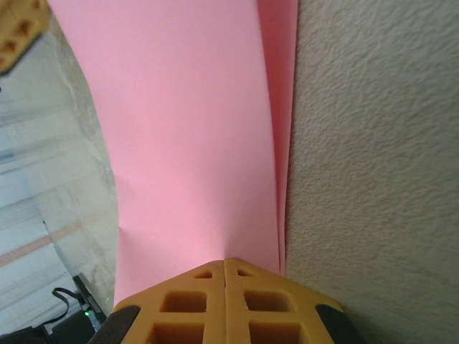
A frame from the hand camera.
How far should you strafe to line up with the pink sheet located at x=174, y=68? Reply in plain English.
Just about 0.014 m to the left.
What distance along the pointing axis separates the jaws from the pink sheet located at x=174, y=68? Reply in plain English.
0.007 m more.
